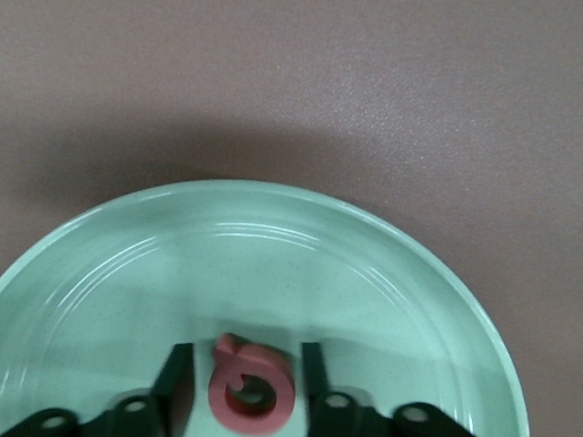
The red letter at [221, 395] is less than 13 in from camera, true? Yes
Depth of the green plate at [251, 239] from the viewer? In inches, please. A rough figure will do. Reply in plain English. The estimated depth of the green plate at [251, 239] from the camera is 6 in.
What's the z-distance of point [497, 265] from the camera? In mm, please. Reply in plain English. The range from the camera to point [497, 265] is 164 mm.
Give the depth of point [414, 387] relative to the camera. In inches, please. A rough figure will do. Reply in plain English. The distance from the camera to point [414, 387] is 7 in.
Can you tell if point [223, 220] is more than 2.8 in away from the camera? Yes
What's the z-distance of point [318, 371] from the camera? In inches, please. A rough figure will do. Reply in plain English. From the viewpoint of this photo, point [318, 371] is 5 in away.
